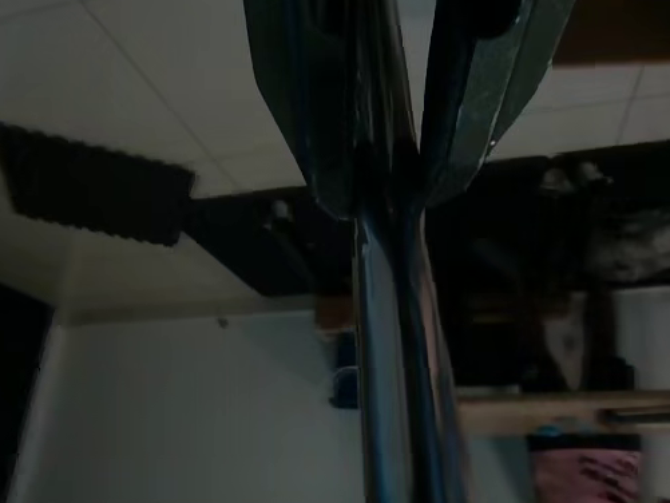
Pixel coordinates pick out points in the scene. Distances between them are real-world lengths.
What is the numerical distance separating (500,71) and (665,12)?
99.1cm

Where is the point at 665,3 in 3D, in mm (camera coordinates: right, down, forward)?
(528, -397, 853)

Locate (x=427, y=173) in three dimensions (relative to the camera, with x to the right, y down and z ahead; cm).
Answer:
(1.6, -1.3, 9.1)

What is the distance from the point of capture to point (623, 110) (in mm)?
1135

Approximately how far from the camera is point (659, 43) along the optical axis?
0.827 m

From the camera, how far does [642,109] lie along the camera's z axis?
113.0 cm

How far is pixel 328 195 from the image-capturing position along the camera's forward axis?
96 millimetres

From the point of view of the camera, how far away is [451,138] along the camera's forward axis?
83mm

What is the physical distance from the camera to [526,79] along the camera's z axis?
2.84 inches

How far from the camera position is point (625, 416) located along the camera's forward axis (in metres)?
1.020

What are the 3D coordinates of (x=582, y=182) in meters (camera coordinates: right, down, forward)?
(0.593, -0.165, 1.273)

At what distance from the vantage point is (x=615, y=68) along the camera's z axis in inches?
40.35

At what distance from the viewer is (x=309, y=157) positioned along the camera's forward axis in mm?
88
